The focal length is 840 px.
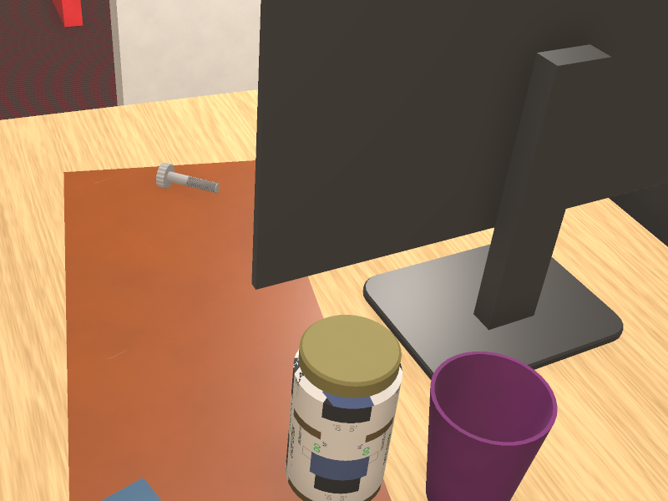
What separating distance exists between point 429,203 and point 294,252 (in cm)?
12.5

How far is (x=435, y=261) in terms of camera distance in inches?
34.53

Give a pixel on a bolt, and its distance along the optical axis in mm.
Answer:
(171,177), 950 mm

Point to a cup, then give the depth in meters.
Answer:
(488, 412), 0.647 meters

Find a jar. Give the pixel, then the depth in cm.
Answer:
(342,409), 55.8 cm

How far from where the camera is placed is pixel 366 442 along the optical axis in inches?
22.92

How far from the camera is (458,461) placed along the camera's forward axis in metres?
0.579

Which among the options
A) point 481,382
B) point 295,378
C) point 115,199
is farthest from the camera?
point 115,199

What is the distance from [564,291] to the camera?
85.5 centimetres

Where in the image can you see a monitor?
(456, 156)

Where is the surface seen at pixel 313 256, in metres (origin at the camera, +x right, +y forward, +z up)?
(-0.016, 0.667, -0.005)

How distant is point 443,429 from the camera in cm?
57.4

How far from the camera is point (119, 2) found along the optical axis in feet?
6.274

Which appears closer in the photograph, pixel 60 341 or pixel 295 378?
pixel 295 378

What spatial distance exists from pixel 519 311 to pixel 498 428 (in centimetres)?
18.2

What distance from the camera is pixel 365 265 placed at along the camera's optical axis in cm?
87.8

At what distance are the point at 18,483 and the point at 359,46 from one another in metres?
0.407

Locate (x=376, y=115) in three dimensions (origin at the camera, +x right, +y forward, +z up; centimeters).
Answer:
(3.1, 61.5, 9.9)

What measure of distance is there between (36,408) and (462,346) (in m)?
0.375

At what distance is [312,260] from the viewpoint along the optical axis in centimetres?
66.9

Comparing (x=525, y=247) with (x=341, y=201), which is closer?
(x=341, y=201)
